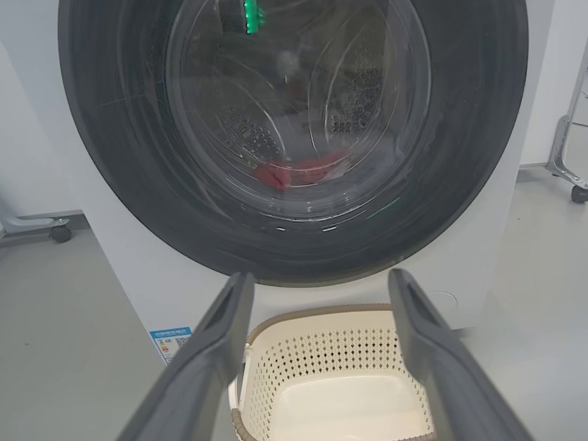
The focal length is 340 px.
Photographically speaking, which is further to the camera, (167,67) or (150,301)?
(150,301)

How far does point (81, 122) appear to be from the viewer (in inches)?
13.36

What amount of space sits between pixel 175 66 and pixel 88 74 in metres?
0.087

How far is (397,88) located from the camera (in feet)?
1.324

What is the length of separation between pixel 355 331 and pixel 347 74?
1.208ft

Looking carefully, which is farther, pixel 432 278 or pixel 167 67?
pixel 432 278

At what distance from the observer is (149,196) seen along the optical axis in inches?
15.70

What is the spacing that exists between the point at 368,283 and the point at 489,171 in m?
0.244

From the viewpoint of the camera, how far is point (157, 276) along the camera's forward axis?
504mm

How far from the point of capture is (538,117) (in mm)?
1007

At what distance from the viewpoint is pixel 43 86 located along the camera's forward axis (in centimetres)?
35.6

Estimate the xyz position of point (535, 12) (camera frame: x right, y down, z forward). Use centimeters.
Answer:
(25.9, -22.4, 35.5)

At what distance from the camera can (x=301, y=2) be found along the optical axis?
0.371 m

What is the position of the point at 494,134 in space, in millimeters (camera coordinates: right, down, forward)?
(222, -95, 370)

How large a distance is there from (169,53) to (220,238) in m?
0.210

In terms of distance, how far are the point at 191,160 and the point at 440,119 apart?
288 millimetres

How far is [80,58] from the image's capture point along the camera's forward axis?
0.322 metres

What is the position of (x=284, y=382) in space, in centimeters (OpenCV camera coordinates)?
(-1.5, 26.4, 54.7)

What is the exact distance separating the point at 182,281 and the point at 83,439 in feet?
0.837

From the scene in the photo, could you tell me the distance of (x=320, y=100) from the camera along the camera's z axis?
430mm
